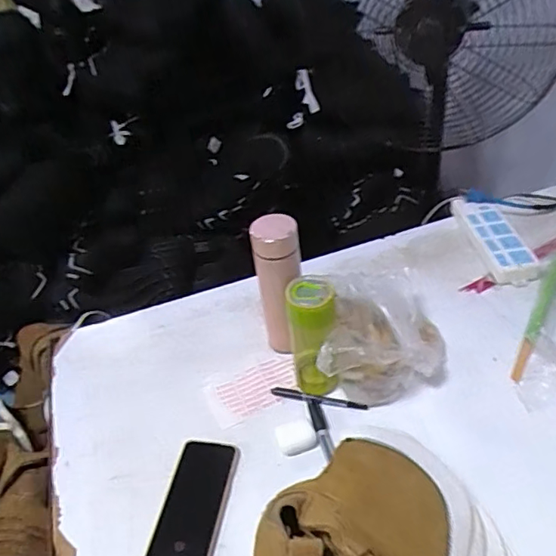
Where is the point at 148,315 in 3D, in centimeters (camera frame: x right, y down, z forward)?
(-23.9, 6.9, 97.6)

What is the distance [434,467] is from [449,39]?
0.96m

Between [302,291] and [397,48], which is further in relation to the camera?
[397,48]

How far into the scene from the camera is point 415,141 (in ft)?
4.77

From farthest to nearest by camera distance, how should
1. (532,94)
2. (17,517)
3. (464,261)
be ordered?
1. (17,517)
2. (532,94)
3. (464,261)

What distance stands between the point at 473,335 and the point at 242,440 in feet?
1.36

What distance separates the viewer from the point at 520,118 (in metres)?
1.25

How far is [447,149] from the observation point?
1431mm

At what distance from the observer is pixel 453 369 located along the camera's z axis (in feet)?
2.70

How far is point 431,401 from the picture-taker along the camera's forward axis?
77.3cm

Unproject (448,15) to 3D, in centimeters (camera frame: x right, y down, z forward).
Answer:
(35.5, -54.7, 110.5)

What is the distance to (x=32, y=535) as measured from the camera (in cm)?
130.6

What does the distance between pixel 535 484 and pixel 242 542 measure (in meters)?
0.37

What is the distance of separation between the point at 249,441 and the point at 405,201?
1296mm

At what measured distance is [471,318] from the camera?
2.945ft

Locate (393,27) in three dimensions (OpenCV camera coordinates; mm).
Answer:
(273, -593, 1254)

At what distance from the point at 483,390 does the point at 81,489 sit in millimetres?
588

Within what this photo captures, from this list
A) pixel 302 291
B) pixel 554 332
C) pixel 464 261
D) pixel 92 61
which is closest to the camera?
pixel 302 291

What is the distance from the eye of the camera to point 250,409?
0.79m

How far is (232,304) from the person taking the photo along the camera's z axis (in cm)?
98.3

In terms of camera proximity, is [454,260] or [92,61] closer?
[454,260]

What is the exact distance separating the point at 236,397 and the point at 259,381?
0.142ft

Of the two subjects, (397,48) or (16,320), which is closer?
(397,48)
